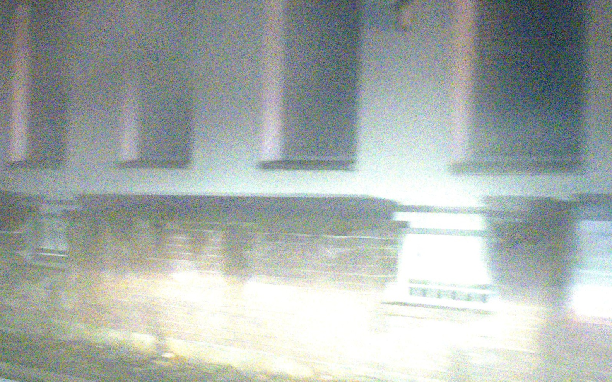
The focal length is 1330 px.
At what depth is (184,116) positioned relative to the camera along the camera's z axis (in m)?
13.4

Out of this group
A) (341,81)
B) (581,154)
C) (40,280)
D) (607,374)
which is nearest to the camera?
(607,374)

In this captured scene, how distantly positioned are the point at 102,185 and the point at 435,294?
16.4ft

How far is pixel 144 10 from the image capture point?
1367 centimetres

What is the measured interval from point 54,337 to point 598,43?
18.8ft

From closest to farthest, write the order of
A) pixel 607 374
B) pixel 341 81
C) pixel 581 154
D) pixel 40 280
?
pixel 607 374 < pixel 581 154 < pixel 341 81 < pixel 40 280

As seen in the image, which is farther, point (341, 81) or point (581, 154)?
point (341, 81)

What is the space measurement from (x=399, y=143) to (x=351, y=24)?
1371 millimetres

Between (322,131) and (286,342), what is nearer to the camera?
(286,342)

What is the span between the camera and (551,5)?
9.86 metres

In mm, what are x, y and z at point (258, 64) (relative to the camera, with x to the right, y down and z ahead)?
(-429, -1149, 12076)

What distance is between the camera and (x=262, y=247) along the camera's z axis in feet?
32.7

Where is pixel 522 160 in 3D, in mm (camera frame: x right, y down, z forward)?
(1627, -231, 9996)

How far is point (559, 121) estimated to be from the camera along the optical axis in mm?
9706

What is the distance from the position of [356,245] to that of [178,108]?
14.5 feet

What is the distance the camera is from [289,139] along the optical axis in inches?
471

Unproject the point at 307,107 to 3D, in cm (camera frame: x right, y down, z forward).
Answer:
(2, -74, 1188)

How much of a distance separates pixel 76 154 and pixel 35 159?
3.76ft

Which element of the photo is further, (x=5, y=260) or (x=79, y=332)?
(x=5, y=260)

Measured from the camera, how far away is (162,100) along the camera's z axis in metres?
13.6

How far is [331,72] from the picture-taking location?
11.7 metres

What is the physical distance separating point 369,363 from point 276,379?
95cm

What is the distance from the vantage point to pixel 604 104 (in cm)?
914
